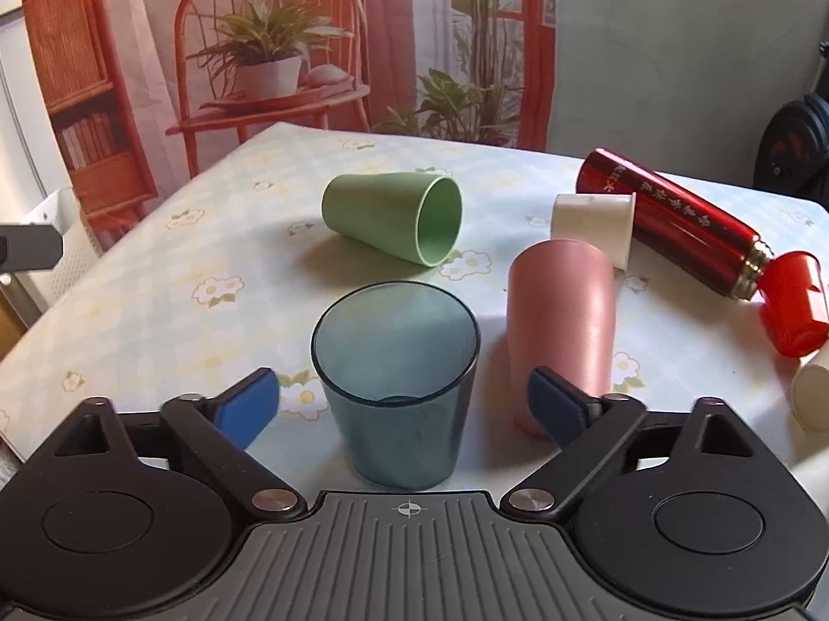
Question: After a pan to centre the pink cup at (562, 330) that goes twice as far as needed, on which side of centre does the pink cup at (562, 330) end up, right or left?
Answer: left

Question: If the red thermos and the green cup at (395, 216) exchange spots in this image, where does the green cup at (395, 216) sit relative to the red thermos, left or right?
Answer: right

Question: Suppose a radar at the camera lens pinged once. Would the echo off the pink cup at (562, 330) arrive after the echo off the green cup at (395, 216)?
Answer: no

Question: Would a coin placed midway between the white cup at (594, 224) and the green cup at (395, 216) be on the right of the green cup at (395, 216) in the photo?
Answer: yes

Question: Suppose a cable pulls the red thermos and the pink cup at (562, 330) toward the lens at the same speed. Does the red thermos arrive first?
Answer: no

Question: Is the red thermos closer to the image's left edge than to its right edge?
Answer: no

